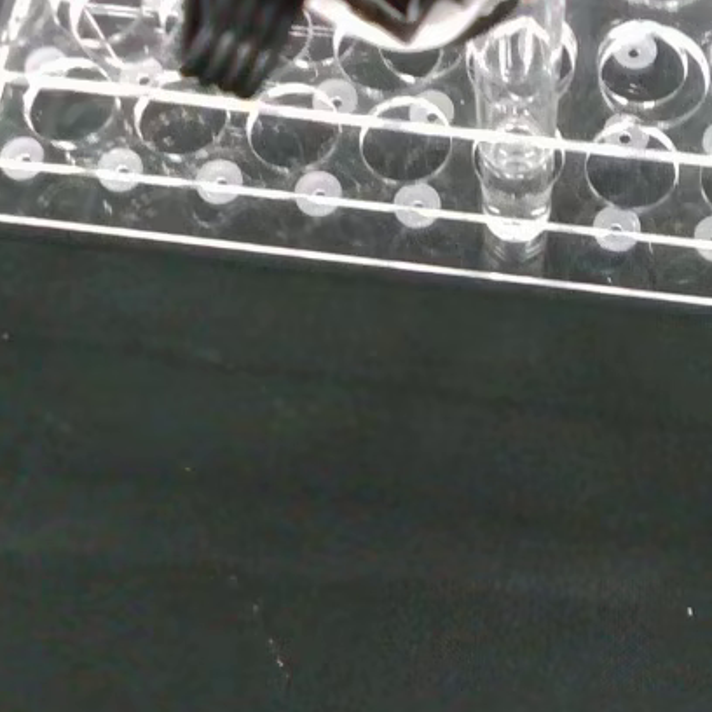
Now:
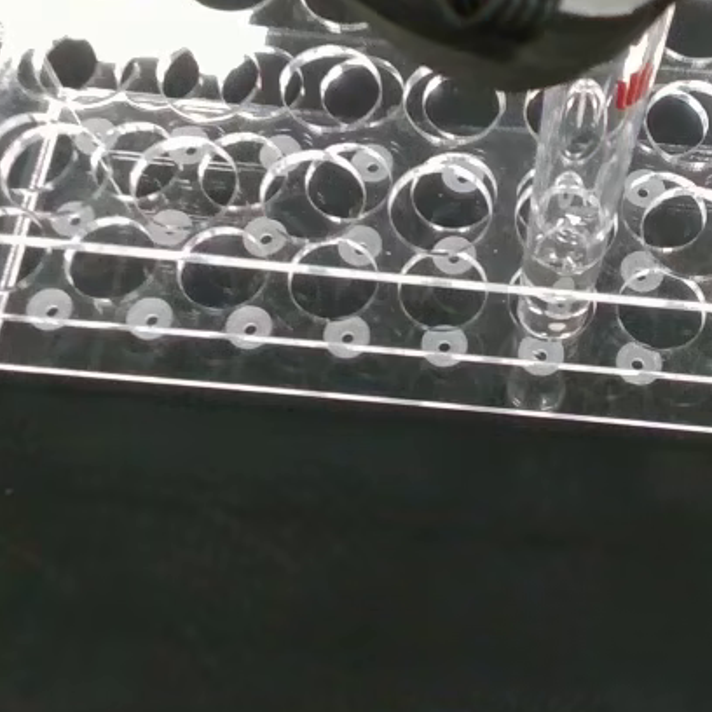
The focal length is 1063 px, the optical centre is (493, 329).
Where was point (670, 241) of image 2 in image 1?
[653, 97]
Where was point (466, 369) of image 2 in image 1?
[440, 227]
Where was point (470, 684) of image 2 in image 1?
[430, 539]
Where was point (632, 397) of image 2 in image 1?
[609, 261]
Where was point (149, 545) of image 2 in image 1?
[118, 394]
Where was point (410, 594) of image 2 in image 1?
[376, 450]
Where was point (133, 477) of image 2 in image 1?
[104, 327]
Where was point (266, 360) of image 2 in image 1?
[238, 215]
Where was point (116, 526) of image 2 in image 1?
[86, 374]
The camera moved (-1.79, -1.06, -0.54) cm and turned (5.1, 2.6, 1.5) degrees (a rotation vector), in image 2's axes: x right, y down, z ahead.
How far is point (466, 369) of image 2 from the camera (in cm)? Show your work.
Same point in image 1: (440, 227)
Lens distortion: small
With the camera's turn undone = (440, 227) rotated by (-5.1, -2.6, -1.5) degrees = (390, 324)
Shift in x = 390 - 466 = -76 px
Pixels from centre = 390 - 493 = -103 px
Depth = (focal length * move right - pixels from centre * move ahead) / shift = (1063 * (-1.79) - (-103) * (-0.54)) / (-76) = (-1902.77 - 55.62) / (-76) = -1958.39 / (-76) = 25.8 cm
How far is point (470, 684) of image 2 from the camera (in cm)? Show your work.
Same point in image 1: (430, 539)
Lens distortion: small
With the camera's turn undone = (430, 539) rotated by (-5.1, -2.6, -1.5) degrees = (386, 643)
Shift in x = 386 - 470 = -84 px
Pixels from centre = 386 - 493 = -107 px
Depth = (focal length * move right - pixels from centre * move ahead) / shift = (1063 * (-1.79) - (-107) * (-0.54)) / (-84) = (-1902.77 - 57.78) / (-84) = -1960.55 / (-84) = 23.3 cm
